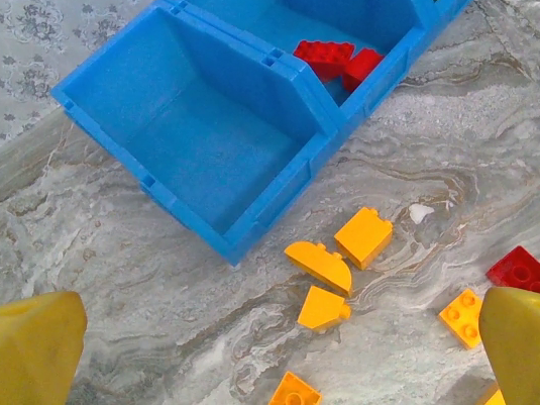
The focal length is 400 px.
Query: To get closer to the yellow brick at <461, 313>, which way should the gripper slide sideways in the camera's view, right or left?
Result: right
Query: Would the yellow brick at <461, 313> be cut away before the middle if you cropped the photo bit by bit from its right side?
Result: yes
